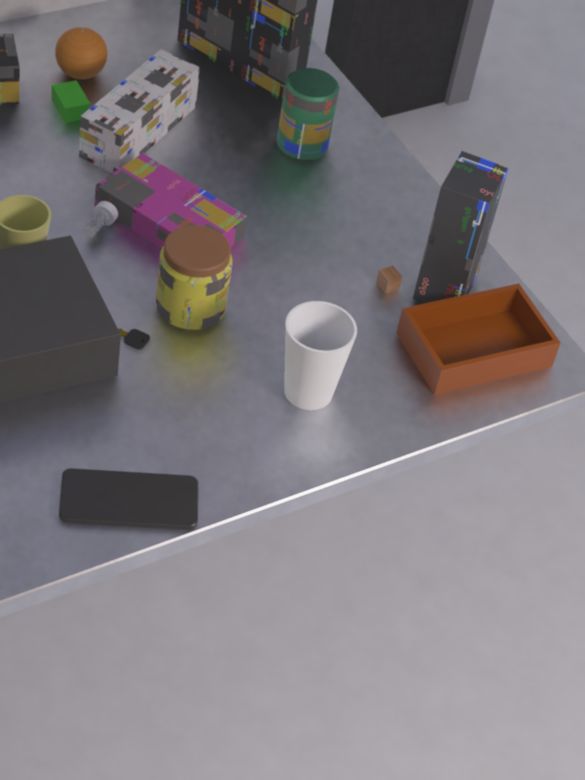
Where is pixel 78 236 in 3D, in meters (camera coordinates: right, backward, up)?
(-0.279, -2.166, 0.200)

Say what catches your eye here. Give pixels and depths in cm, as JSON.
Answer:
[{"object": "block", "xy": [69, 100], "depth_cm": 231.3}, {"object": "box", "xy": [460, 228], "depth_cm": 205.9}]

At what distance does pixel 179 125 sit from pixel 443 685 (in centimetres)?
95.4

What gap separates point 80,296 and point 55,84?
0.47 m

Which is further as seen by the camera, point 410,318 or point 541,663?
point 541,663

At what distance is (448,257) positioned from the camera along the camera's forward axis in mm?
2097

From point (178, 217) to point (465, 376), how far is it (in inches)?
16.93

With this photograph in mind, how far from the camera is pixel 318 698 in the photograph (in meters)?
2.54

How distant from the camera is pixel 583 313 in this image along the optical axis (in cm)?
320.8

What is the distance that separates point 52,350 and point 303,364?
292 mm

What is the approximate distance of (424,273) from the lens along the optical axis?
213.0 centimetres

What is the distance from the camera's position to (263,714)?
2.51 metres

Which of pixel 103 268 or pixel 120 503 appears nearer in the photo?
pixel 120 503

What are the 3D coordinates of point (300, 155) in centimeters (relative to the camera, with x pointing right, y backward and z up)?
(1.1, -231.8, 32.8)

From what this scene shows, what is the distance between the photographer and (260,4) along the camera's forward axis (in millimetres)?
2333

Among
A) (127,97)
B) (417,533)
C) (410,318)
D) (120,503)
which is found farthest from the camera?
(417,533)

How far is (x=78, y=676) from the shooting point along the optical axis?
2515 millimetres

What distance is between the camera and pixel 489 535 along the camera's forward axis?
2803 millimetres
